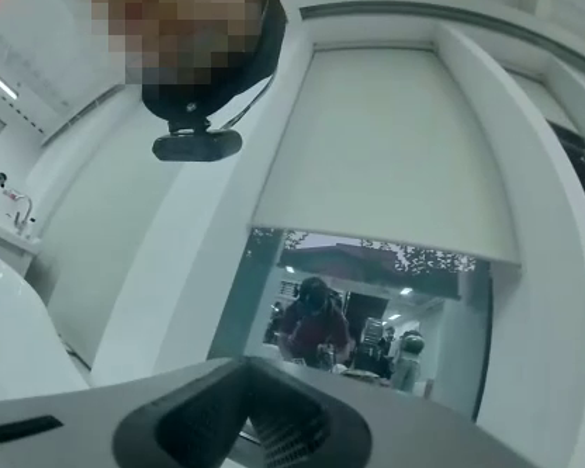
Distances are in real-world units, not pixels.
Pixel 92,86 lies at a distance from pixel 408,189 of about 3481 mm.
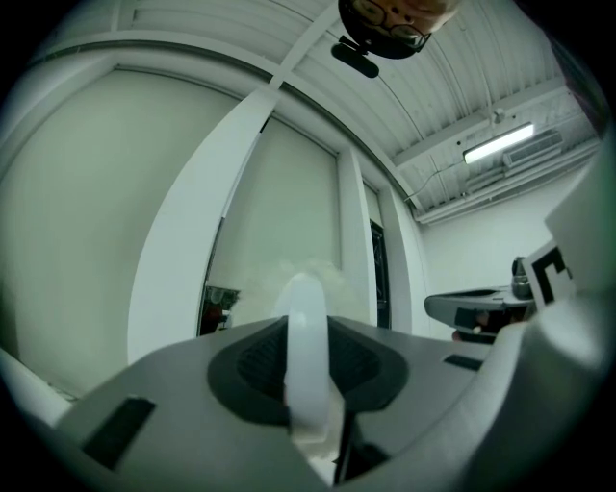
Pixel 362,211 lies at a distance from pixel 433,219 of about 2391 mm.
